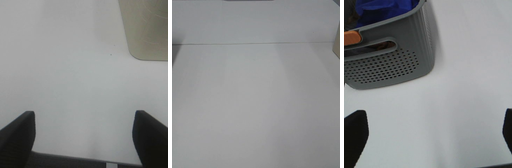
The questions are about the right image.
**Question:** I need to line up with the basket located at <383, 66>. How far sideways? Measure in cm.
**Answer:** Left: 10.9 centimetres.

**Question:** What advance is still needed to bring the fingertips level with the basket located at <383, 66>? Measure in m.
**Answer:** 0.257 metres.

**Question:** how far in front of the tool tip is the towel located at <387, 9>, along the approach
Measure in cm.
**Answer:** 41.8 centimetres.

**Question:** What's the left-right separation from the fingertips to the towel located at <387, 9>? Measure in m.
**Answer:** Left: 0.129 metres.

